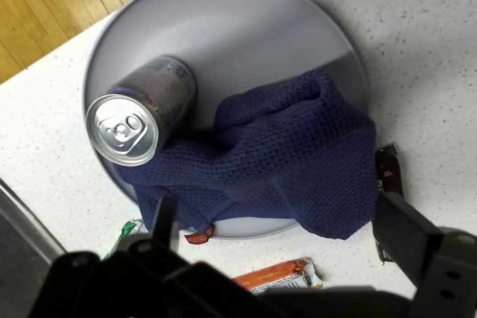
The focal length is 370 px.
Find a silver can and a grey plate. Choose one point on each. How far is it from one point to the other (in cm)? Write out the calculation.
Silver can: at (144, 107), depth ≈ 24.0 cm
Grey plate: at (230, 31), depth ≈ 30.7 cm
Gap across the image ≈ 9.6 cm
Depth gap = 30.7 - 24.0 = 6.7 cm
Straight-line distance = sqrt(gap across the image^2 + depth gap^2) = sqrt(9.6^2 + 6.7^2) = 11.7 cm
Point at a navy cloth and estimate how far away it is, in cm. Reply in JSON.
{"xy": [285, 157], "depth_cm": 25.3}
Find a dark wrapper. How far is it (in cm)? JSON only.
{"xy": [391, 172], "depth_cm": 32.8}
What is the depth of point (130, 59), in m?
0.331
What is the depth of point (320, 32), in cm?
29.0
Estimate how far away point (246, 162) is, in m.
0.261
